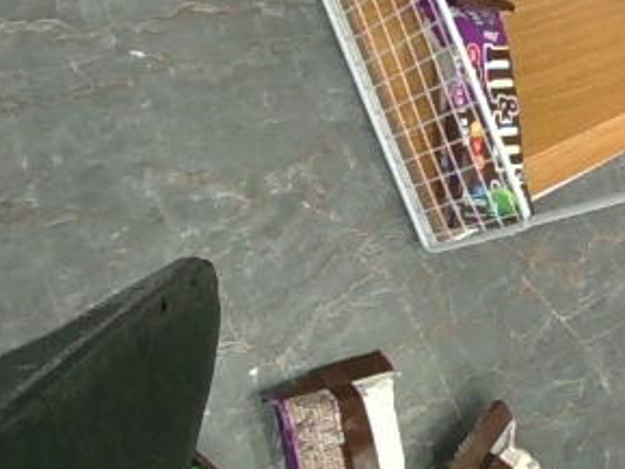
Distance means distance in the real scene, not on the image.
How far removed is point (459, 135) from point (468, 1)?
0.067 m

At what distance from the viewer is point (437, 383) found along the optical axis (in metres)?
0.459

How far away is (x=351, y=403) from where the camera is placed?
41.6 centimetres

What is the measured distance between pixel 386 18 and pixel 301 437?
202mm

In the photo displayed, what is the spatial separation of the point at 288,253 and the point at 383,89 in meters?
0.096

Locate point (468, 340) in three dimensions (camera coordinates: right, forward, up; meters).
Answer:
(0.079, 0.471, -0.053)

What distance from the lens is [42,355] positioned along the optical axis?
0.110 meters

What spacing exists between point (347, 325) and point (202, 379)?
11.69 inches

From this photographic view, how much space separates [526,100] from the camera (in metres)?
0.493

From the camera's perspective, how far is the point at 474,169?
0.445 meters

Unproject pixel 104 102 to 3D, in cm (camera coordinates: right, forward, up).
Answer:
(-8.4, 40.7, 5.6)

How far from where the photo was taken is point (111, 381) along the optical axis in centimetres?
11.3

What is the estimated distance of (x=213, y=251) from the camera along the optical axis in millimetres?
419

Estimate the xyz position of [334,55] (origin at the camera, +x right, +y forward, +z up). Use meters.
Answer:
(0.012, 0.458, 0.088)

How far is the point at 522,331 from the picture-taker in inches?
19.13

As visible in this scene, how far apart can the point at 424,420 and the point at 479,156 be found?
129mm

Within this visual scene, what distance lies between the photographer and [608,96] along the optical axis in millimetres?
521

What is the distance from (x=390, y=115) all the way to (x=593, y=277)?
0.507 ft
